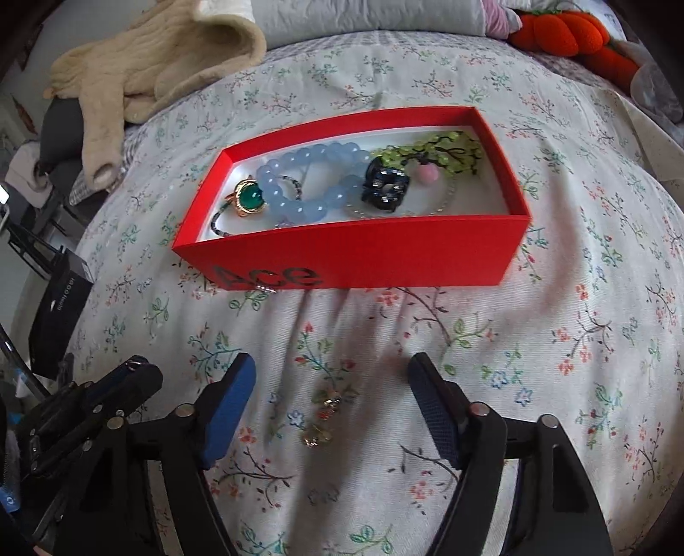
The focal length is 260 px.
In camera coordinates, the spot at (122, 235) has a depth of 249 millimeters.
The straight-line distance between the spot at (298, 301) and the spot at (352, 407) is 70 millimeters.
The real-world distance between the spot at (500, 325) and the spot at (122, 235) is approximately 388 millimeters.
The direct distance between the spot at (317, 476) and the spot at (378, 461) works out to 32 millimeters.
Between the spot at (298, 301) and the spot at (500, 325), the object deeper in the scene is the spot at (298, 301).
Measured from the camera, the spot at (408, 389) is 112 millimeters away.
